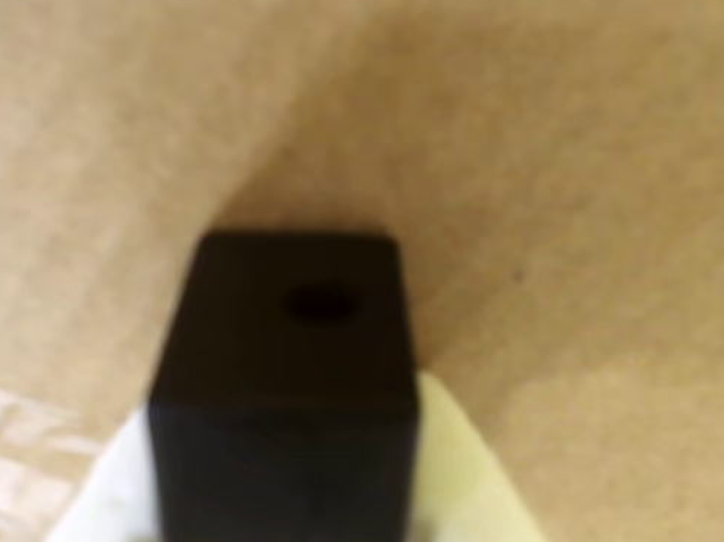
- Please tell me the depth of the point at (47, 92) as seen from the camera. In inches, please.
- 2.7 in
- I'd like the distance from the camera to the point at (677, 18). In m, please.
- 0.068 m
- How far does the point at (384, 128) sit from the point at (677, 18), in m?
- 0.017 m
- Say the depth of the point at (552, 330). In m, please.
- 0.082 m
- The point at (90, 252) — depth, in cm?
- 7.6 cm
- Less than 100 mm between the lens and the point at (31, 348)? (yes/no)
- yes
